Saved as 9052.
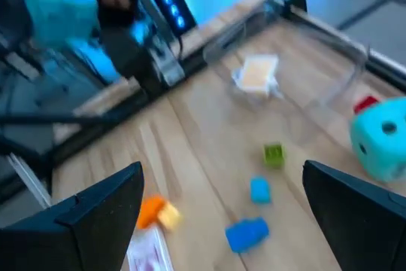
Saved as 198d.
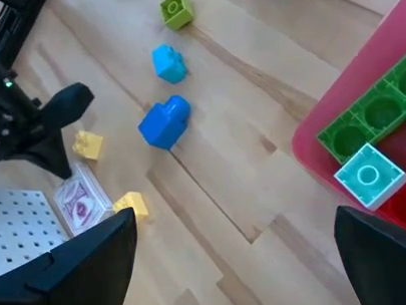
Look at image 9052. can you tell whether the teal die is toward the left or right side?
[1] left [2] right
[2]
